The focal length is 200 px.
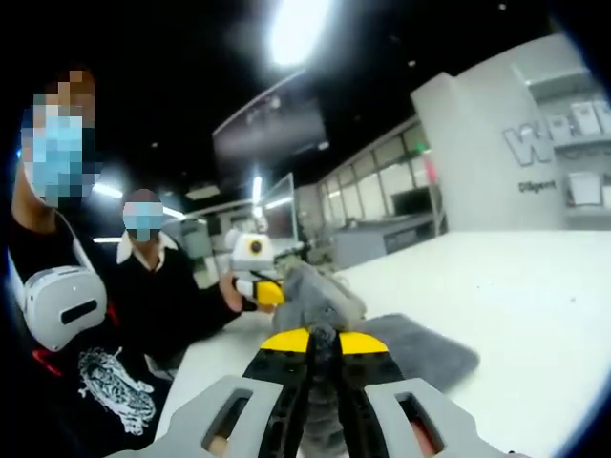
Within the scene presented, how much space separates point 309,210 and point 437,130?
4.095 metres

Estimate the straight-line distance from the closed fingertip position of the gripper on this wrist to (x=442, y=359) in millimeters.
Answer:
160

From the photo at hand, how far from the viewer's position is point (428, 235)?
2423 millimetres

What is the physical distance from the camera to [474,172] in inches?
73.86

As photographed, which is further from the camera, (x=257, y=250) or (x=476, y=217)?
(x=476, y=217)

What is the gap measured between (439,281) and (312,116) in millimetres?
620

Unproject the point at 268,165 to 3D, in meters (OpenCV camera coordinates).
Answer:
(-0.194, -0.282, 0.731)

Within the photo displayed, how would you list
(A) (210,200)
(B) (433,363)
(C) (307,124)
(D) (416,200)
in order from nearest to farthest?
(B) (433,363) < (C) (307,124) < (D) (416,200) < (A) (210,200)

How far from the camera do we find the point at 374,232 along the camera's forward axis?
2.252 m

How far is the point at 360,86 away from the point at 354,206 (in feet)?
10.712

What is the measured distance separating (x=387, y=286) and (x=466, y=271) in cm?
22.5

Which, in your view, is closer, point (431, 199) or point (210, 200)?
point (431, 199)

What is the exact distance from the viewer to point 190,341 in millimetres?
357

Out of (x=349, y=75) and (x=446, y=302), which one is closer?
(x=446, y=302)

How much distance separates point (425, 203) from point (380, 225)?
153.9 cm

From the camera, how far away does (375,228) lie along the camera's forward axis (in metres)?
2.318

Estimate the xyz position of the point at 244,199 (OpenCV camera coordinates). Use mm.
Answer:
(-1738, -904, 4472)

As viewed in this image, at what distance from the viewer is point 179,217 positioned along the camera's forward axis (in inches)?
158.37

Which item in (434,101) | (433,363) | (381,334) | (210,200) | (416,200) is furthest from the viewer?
(210,200)

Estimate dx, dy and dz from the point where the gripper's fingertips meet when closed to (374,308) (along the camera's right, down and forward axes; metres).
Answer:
(0.105, 0.092, 0.268)

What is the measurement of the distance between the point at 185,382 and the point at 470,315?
0.484m

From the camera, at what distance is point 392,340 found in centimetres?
24.1

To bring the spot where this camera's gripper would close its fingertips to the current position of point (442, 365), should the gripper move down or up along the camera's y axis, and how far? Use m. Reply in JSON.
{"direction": "down", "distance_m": 0.085}

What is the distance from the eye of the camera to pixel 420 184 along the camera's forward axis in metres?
3.363

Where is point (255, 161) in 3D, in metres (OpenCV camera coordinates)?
(-0.259, -0.312, 0.754)

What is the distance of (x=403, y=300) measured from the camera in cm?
39.9

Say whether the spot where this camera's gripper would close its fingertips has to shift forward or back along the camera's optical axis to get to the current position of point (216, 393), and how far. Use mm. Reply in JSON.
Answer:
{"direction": "back", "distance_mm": 81}
